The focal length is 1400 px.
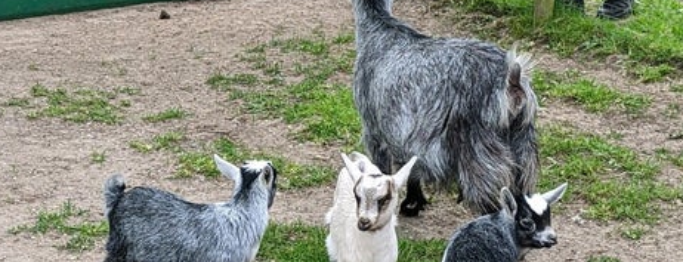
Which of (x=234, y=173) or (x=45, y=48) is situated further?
(x=45, y=48)

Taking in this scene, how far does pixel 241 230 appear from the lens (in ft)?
15.9

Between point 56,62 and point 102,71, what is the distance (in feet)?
1.17

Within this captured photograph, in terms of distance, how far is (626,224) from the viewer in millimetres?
6063

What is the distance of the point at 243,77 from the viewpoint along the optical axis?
822 cm

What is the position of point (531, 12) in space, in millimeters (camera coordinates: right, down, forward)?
(1247, -777, 9170)

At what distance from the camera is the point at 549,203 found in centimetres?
504

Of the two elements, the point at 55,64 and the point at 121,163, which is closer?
the point at 121,163

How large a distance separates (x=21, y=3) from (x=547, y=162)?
4.20 m

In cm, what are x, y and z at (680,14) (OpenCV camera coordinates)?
(228, -78, 934)

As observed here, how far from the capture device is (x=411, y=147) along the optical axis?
5666mm

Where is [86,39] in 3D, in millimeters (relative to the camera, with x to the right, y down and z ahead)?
(-1633, -587, 9022)

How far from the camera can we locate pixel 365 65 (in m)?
6.01

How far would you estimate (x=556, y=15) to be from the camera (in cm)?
902

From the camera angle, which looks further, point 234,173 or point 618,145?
point 618,145

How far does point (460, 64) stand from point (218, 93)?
2.63 meters

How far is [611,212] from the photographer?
6181mm

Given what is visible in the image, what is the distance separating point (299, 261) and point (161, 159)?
1.55 m

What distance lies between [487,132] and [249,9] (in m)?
4.51

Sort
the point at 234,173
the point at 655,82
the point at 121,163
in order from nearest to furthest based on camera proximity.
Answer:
the point at 234,173
the point at 121,163
the point at 655,82

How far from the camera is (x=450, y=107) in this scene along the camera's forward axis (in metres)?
5.55

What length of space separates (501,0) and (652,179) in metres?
3.04

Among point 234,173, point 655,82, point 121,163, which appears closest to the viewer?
point 234,173
